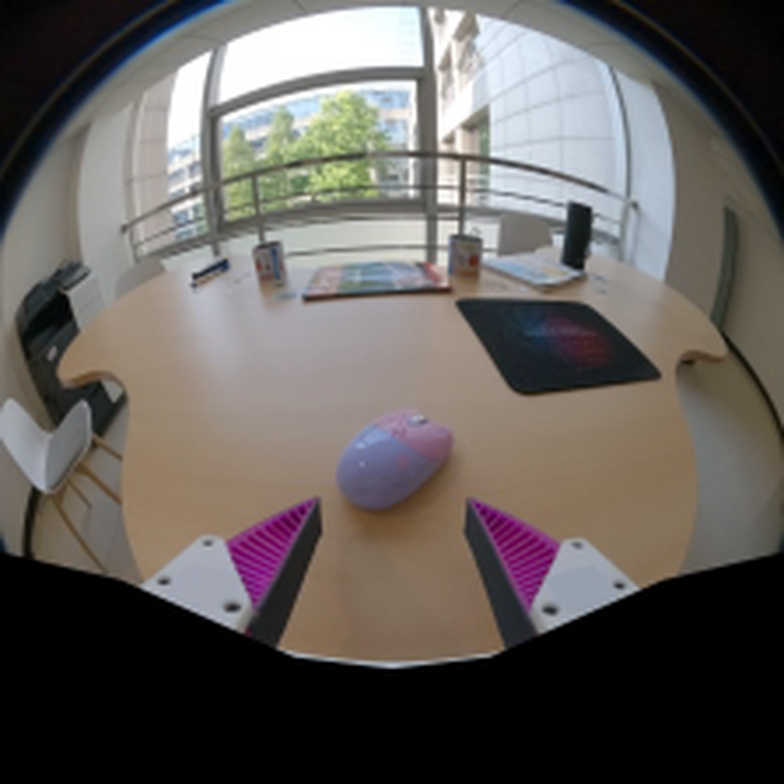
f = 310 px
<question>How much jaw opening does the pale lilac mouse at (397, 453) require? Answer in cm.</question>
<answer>Roughly 5.7 cm.</answer>
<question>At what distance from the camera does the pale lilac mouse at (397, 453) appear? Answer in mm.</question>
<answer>Roughly 212 mm.</answer>
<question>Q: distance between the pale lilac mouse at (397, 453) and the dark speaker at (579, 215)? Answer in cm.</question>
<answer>Roughly 86.4 cm.</answer>
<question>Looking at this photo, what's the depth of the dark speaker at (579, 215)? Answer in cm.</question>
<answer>Roughly 63.3 cm.</answer>
